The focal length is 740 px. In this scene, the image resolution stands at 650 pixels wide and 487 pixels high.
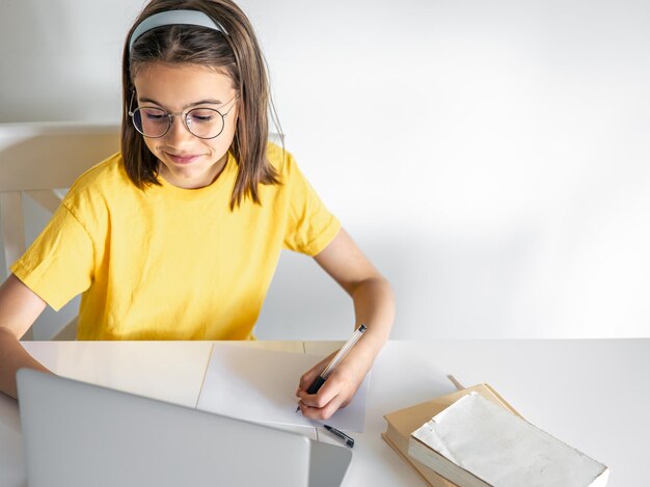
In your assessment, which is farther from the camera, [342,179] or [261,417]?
[342,179]

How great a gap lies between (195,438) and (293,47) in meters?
0.90

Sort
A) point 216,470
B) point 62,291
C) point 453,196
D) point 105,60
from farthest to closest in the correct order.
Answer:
point 453,196 > point 105,60 > point 62,291 > point 216,470

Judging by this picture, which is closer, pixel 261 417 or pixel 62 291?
pixel 261 417

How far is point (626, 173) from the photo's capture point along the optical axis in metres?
1.54

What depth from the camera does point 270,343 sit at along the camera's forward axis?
1041 millimetres

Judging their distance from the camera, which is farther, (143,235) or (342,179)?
(342,179)

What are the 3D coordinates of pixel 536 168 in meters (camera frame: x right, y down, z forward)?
(0.42, -0.15, 1.50)

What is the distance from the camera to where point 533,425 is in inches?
32.6

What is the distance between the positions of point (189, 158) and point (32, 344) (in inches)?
12.6

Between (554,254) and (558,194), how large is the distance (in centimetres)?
15

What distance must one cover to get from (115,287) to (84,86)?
383 millimetres

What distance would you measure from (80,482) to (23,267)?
19.1 inches

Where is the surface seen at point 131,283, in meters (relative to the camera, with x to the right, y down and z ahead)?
(-0.29, 0.06, 1.13)

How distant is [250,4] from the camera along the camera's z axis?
125 centimetres

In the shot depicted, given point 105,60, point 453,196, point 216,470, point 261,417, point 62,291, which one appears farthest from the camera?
point 453,196

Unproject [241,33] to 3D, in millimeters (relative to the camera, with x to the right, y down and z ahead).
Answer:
(-113, -282, 1002)

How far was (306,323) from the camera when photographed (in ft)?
5.29

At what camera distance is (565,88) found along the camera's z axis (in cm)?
142

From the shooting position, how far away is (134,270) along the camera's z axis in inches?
44.4

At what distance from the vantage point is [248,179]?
44.6 inches

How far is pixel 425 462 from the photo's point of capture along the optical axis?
801 mm

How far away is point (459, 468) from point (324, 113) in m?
0.78
